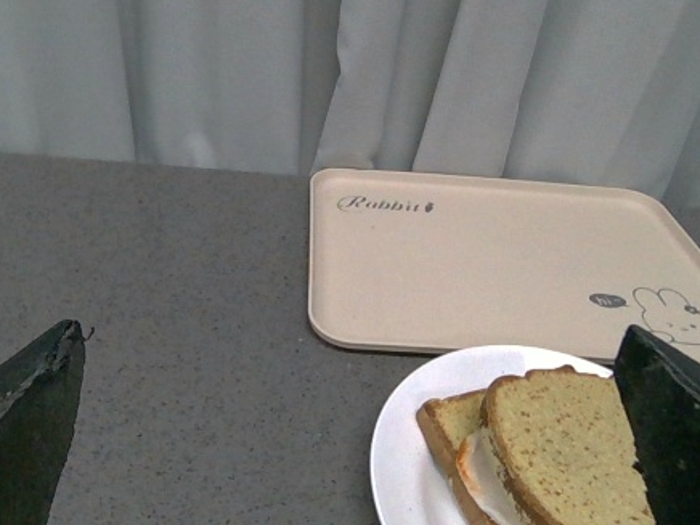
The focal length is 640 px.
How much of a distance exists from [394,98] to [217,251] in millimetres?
242

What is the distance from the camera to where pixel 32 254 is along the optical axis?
53.9 cm

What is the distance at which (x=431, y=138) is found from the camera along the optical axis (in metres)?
0.672

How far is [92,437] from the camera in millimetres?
398

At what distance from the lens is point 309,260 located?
1.901 ft

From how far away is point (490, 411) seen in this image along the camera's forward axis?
36.6cm

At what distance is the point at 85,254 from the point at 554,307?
16.12 inches

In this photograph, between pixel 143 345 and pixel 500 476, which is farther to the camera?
pixel 143 345

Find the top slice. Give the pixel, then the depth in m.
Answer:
(569,456), 0.356 m

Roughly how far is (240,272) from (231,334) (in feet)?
0.262

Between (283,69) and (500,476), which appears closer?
(500,476)

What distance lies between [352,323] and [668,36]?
0.410 m

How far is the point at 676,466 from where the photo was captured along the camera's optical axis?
9.0 cm

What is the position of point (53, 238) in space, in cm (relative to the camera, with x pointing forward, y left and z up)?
(56.2, 27.1, 2.2)

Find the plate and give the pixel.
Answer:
(406, 466)

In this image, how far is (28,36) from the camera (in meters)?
0.595

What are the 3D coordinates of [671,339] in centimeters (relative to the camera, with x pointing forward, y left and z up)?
(55.5, -26.2, -6.2)

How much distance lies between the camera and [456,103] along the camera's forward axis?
64.6 centimetres

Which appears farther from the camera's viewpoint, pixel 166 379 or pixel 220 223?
pixel 220 223
